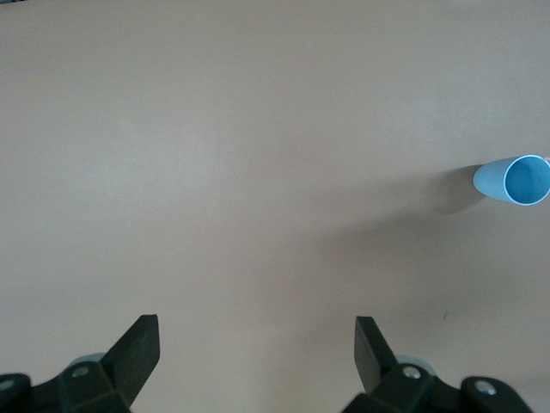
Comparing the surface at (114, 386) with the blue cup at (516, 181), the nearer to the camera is the surface at (114, 386).
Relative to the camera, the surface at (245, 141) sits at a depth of 609 millimeters.
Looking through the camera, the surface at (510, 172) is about 582 millimeters away.
